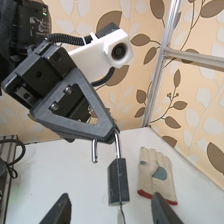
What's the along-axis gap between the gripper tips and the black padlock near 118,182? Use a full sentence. In the pointing direction, the distance still to close between the jaws and the black padlock near 118,182 is 1.2 centimeters.
